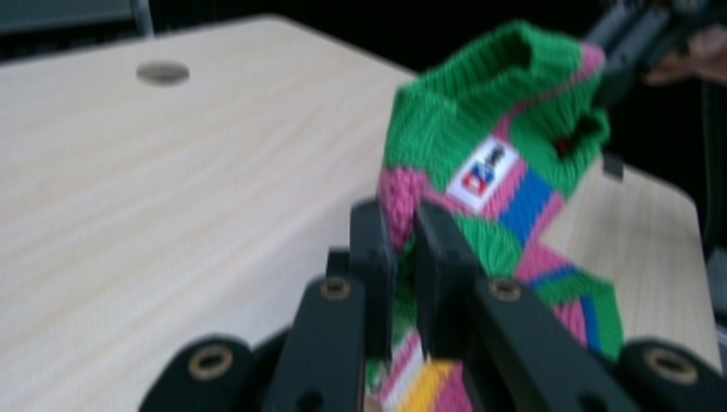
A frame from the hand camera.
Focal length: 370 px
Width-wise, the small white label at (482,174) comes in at 1.3 cm.
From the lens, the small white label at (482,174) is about 12.7 cm away.
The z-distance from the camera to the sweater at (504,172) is 13.1 cm.
